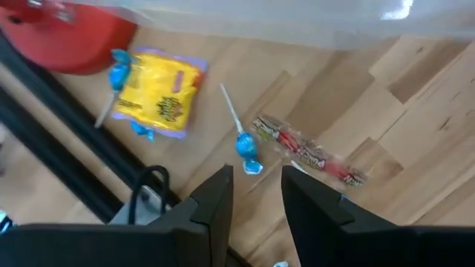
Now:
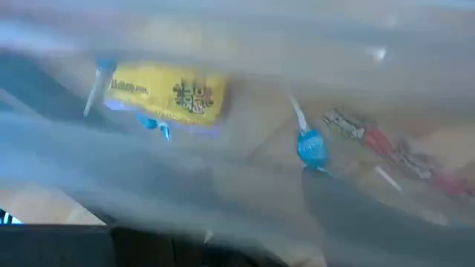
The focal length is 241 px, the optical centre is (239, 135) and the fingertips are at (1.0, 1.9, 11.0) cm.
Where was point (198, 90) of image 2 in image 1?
[173, 105]
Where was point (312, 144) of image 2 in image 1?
[245, 141]
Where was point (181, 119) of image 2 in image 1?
[161, 126]
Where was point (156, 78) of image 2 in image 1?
[146, 97]
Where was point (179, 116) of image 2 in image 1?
[160, 124]
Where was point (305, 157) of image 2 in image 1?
[242, 151]
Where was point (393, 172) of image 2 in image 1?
[302, 163]
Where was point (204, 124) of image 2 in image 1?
[176, 129]
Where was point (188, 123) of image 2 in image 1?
[165, 129]
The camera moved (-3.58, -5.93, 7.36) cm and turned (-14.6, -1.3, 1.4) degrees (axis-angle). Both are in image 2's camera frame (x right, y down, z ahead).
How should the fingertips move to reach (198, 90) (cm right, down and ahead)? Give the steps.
Same point in image 1: (173, 105)
Lens distortion: small
Corrected for the turn = (173, 105) rotated by (14.6, 1.3, -1.4) degrees = (173, 41)
Disparity in y = 41 − 90 = -49 px
Pixels from centre = 41 − 135 = -94 px
Depth = (focal length × move down − pixels from centre × move ahead) ÷ disparity = (241 × (-5.93) − (-94) × 7.36) ÷ (-49) = (-1429.13 − (-691.84)) ÷ (-49) = -737.29 ÷ (-49) = 15.0 cm
Right of the camera = (x − centre x) × depth ÷ focal length = (198 − 239) × 15.0 ÷ 241 = -2.6 cm
Down from the camera = (y − centre y) × depth ÷ focal length = (90 − 135) × 15.0 ÷ 241 = -2.8 cm
From the fingertips = (right, down, depth) − fingertips = (-2.6, -2.8, 15.0) − (1.0, 1.9, 11.0) = (-3.6, -4.7, 4.0) cm
Between the fingers? no
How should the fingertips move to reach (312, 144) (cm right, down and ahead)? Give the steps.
Same point in image 1: (245, 141)
Lens distortion: small
Corrected for the turn = (245, 141) rotated by (14.6, 1.3, -1.4) degrees = (250, 78)
Disparity in y = 78 − 144 = -66 px
Pixels from centre = 78 − 135 = -57 px
Depth = (focal length × move down − pixels from centre × move ahead) ÷ disparity = (241 × (-5.93) − (-57) × 7.36) ÷ (-66) = (-1429.13 − (-419.52)) ÷ (-66) = -1009.61 ÷ (-66) = 15.3 cm
Right of the camera = (x − centre x) × depth ÷ focal length = (312 − 239) × 15.3 ÷ 241 = 4.6 cm
Down from the camera = (y − centre y) × depth ÷ focal length = (144 − 135) × 15.3 ÷ 241 = 0.6 cm
From the fingertips = (right, down, depth) − fingertips = (4.6, 0.6, 15.3) − (1.0, 1.9, 11.0) = (3.6, -1.3, 4.3) cm
Between the fingers? no
